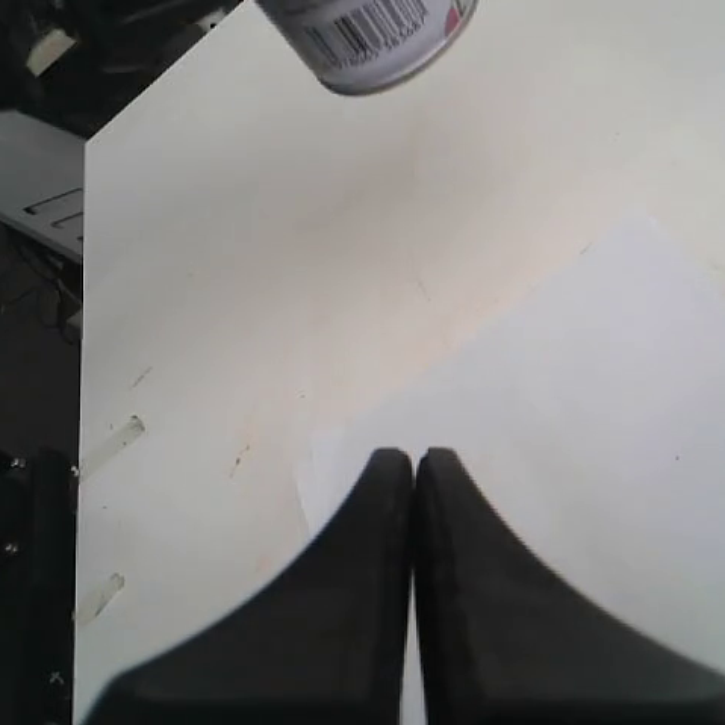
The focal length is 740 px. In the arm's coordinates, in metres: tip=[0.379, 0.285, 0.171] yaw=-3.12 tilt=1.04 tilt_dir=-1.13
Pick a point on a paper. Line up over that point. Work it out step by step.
Paper: pixel (648, 453)
Going straight down, the gripper lands at: (712, 679)
Gap right in the image ~ -0.007 m
Gap up in the image ~ 0.083 m
Image right, in the arm's axes = (cos(yaw), sin(yaw)) = (cos(-3.12), sin(-3.12)) = (-1.000, -0.022)
Image up, in the arm's axes = (-sin(yaw), cos(yaw)) = (0.022, -1.000)
Move = gap right * image right + gap up * image up = -0.007 * (-1.000, -0.022) + 0.083 * (0.022, -1.000) = (0.009, -0.083) m
Target = tip + move = (0.379, 0.285) + (0.009, -0.083) = (0.388, 0.202) m
Distance to move = sqrt(0.009**2 + (-0.083)**2) = 0.083 m
Lined up before the move (within 0.02 m)? 0.083 >= 0.02, so no
